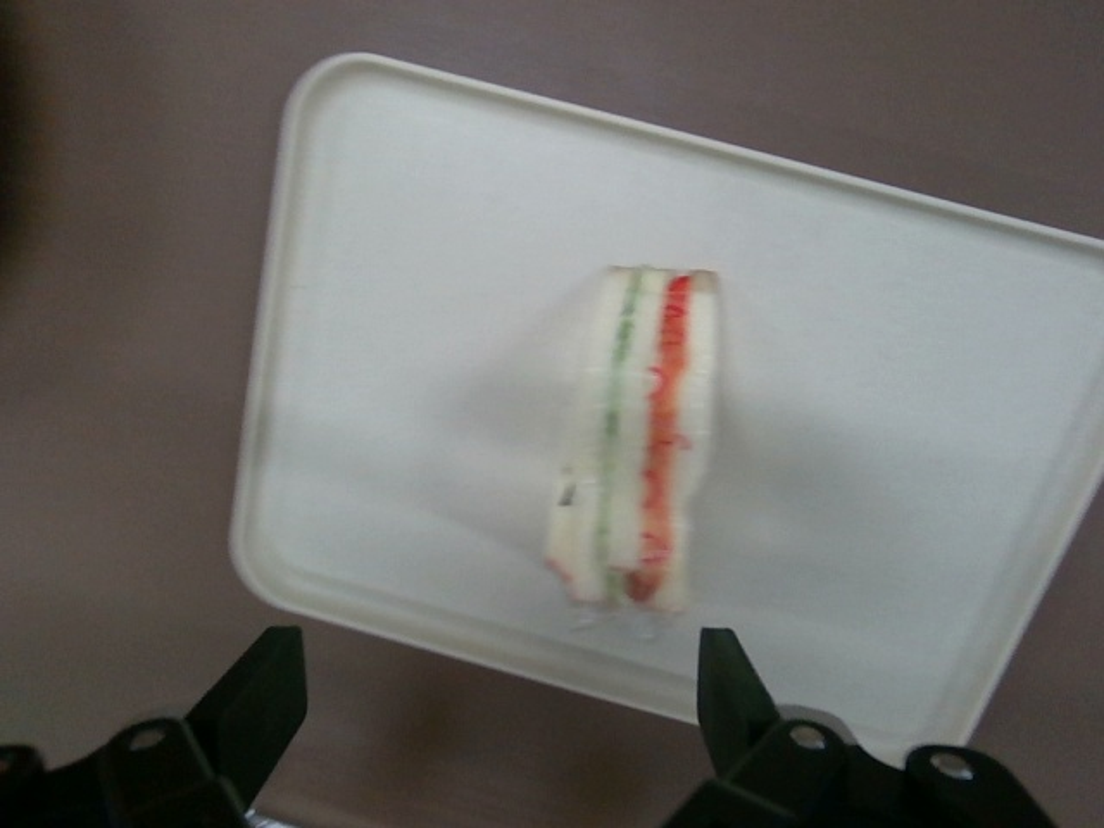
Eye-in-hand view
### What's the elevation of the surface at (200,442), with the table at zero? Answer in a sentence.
The surface at (200,442) is 0.0cm above the table.

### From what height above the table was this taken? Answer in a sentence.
The camera is 30.2cm above the table.

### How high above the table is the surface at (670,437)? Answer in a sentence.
The surface at (670,437) is 5.5cm above the table.

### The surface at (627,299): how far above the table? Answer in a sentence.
Measured up from the table, the surface at (627,299) is at 2.6cm.

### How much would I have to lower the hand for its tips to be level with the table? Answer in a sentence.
The tool tip's height over the table is 16.0cm.

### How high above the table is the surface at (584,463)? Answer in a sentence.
Measured up from the table, the surface at (584,463) is at 5.2cm.

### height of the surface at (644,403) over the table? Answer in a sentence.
The surface at (644,403) is 5.1cm above the table.

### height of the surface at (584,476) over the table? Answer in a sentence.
The surface at (584,476) is 5.3cm above the table.

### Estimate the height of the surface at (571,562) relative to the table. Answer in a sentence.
Relative to the table, the height of the surface at (571,562) is 5.6cm.

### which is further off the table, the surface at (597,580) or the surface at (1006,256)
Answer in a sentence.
The one that's higher is the surface at (597,580).

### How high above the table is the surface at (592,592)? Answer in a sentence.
The surface at (592,592) is 6.0cm above the table.

